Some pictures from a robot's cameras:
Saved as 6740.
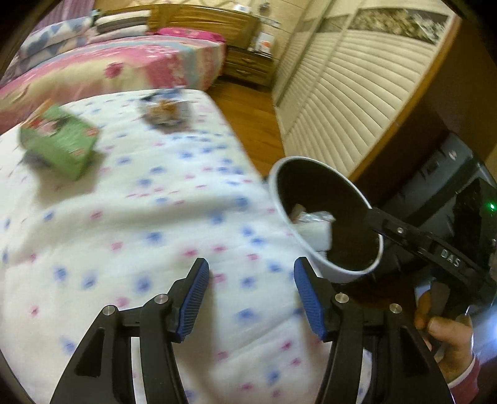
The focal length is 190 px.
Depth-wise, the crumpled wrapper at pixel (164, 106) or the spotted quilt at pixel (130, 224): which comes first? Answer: spotted quilt
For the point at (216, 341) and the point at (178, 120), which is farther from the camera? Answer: point at (178, 120)
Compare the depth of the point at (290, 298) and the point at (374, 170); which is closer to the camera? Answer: point at (290, 298)
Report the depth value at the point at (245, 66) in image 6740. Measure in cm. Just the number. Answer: 170.1
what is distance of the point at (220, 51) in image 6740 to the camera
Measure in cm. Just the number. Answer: 130.4
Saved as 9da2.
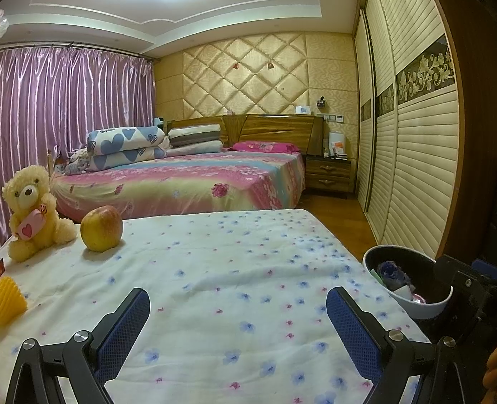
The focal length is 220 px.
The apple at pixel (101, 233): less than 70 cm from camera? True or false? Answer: True
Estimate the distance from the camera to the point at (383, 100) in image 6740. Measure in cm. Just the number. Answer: 44.8
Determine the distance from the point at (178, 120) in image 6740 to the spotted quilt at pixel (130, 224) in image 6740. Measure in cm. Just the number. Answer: 14.7
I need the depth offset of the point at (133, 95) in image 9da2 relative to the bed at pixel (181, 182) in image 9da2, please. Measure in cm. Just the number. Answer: 173.6
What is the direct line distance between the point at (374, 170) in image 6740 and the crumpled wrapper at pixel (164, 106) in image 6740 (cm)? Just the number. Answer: 55.8
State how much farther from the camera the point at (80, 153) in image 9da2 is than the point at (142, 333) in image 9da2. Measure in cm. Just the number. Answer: 154.9
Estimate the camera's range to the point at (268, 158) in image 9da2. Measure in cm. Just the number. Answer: 169.4
